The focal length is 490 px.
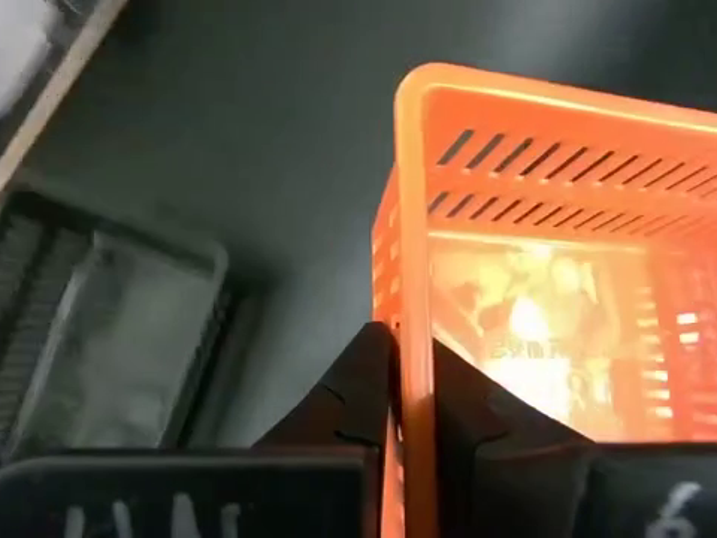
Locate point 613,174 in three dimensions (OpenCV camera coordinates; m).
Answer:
(0.065, -0.024, 0.123)

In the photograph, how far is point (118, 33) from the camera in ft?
0.957

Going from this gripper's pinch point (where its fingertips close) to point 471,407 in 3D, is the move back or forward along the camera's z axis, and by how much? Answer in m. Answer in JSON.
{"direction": "back", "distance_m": 0.042}

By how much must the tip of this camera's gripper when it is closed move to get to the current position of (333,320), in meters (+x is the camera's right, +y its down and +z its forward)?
(-0.023, 0.008, 0.139)

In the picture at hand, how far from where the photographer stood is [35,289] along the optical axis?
0.770 feet

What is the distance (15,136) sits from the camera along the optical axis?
0.289m

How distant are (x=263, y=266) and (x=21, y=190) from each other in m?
0.114

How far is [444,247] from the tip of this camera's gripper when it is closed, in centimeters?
5.5

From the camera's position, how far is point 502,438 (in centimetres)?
5.9

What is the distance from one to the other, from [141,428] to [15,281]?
9.4cm

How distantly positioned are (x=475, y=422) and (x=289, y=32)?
27.1 cm

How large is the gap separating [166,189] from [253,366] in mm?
111

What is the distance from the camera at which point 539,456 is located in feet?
0.133

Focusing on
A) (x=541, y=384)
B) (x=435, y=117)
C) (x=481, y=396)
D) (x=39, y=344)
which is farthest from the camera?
(x=39, y=344)

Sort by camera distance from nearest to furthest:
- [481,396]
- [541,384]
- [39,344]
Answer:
[481,396]
[541,384]
[39,344]

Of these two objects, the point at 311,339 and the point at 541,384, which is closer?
the point at 541,384

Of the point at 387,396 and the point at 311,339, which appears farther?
the point at 311,339

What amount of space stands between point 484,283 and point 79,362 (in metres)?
0.221

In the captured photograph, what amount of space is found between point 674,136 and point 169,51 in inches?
10.77

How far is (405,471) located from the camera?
73 millimetres

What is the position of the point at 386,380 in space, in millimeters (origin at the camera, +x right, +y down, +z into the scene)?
(4, 18, 78)

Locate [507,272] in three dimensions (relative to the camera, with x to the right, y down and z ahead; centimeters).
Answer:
(4.8, 0.1, 15.8)

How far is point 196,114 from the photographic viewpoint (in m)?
0.276

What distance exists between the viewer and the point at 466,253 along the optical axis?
0.157 meters

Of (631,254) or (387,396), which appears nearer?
(387,396)

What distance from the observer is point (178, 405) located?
9.72 inches

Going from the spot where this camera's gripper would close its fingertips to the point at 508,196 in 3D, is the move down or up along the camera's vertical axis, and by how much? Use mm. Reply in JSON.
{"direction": "up", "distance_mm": 39}
